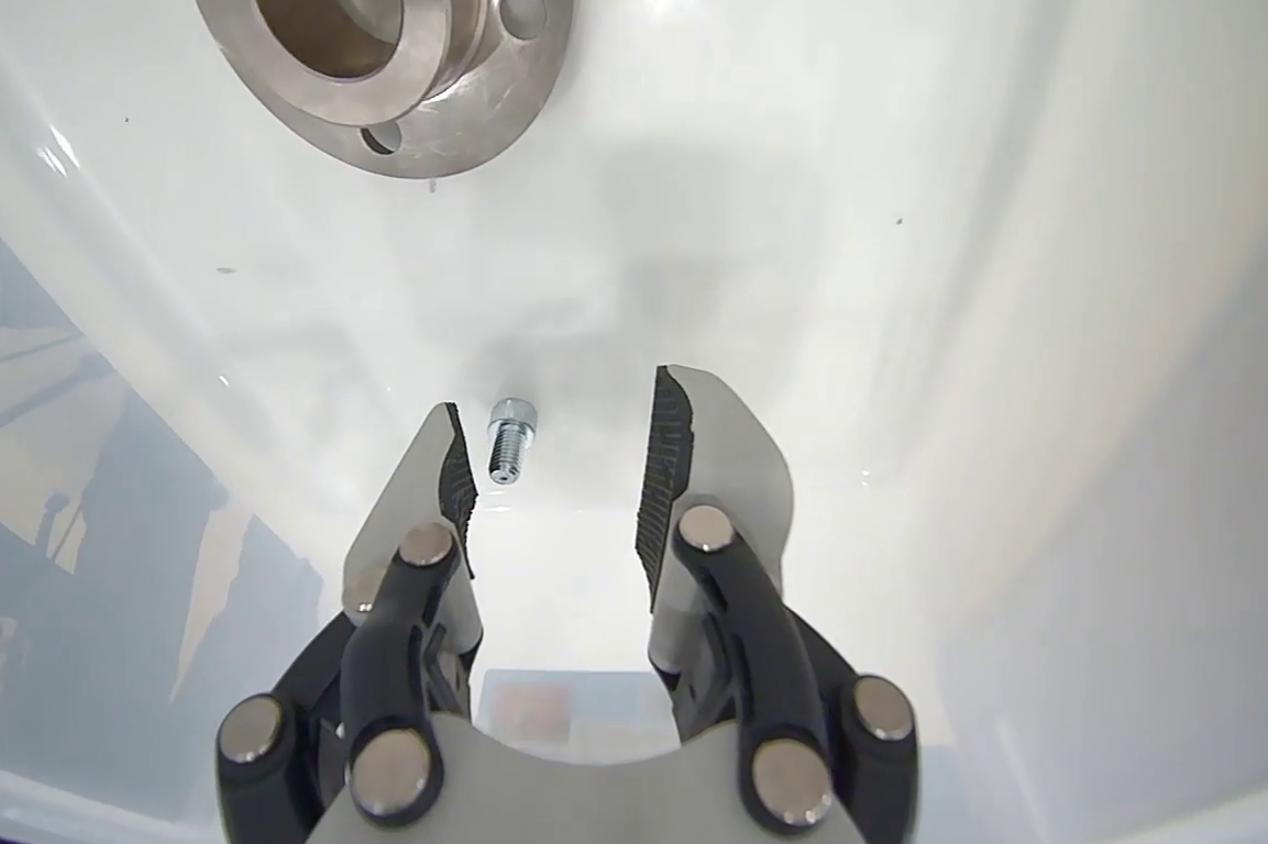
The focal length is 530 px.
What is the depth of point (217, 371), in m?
0.138
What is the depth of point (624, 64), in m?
0.083
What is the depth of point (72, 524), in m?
0.122
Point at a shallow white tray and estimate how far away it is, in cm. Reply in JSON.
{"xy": [1023, 292], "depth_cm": 10.9}
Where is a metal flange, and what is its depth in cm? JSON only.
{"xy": [377, 8], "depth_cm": 7.7}
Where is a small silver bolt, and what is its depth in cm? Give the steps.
Location: (505, 443)
Edges: (506, 485), (514, 398)
Size in the image = √((514 − 506)² + (485 − 398)²) = 87 px
Physical size ≈ 2.3 cm
Distance = focal length × physical size / size in the image = 530 × 2.3 / 87 = 14.0 cm
